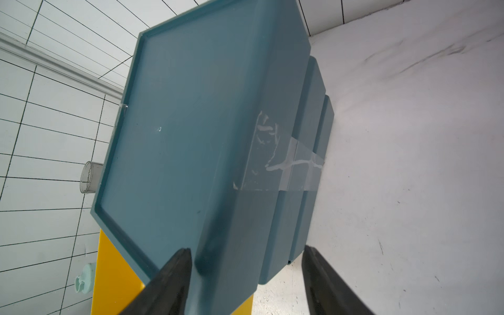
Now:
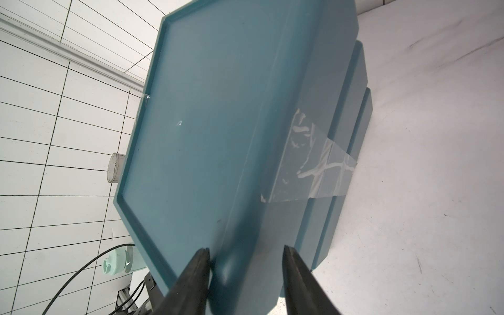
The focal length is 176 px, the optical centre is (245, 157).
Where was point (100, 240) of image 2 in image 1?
[71, 257]
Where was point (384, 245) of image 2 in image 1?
[352, 233]
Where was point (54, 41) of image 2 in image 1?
[19, 44]
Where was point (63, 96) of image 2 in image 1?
[28, 102]
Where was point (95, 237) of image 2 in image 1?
[66, 254]
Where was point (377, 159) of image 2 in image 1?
[343, 157]
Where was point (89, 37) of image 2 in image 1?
[60, 41]
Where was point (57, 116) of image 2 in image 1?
[21, 123]
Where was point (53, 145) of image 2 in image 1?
[16, 155]
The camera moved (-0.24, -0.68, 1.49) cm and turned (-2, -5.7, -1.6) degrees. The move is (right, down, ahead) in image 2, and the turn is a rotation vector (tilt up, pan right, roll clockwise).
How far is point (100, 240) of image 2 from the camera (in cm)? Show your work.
Match in image 1: (71, 257)
Lens distortion: small, but non-square pixels can throw off triangulation
Depth ≈ 62.4 cm
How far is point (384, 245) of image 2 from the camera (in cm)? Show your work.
Match in image 1: (352, 233)
Lens distortion: small, but non-square pixels can throw off triangulation
Depth ≈ 22.1 cm
